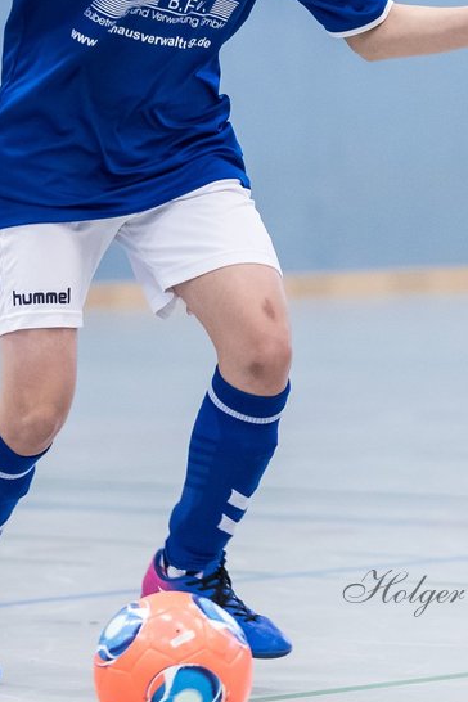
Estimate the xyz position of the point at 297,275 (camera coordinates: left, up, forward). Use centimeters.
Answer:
(-37, 44, 3043)

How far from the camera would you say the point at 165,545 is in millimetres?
8092

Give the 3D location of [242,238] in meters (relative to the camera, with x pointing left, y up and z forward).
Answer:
(-0.01, 0.17, 7.80)

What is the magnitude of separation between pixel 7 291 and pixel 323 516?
3649 millimetres

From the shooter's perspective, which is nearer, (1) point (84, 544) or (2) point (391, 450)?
(1) point (84, 544)

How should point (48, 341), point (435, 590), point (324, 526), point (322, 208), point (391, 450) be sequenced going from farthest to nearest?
point (322, 208) > point (391, 450) > point (324, 526) > point (435, 590) > point (48, 341)

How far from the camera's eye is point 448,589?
360 inches

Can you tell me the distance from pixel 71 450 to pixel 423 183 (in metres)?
17.5

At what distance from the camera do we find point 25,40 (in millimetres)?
7915

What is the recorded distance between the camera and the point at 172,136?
7.92 metres

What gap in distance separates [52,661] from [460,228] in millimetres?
23845

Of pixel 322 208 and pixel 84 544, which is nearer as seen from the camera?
pixel 84 544

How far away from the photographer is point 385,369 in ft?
62.4

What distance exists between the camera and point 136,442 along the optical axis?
14.3 meters

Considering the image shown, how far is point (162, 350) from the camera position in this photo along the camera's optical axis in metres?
21.2

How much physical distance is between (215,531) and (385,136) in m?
23.2

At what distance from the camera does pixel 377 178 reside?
30994 mm

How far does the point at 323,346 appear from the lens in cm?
2144

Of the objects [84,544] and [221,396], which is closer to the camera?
[221,396]

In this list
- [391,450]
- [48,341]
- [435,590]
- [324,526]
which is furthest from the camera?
[391,450]

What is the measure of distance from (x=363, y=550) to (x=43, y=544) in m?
0.76

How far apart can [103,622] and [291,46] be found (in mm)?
21673

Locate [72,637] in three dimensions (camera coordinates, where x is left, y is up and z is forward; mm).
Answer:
(255, -451, 8306)
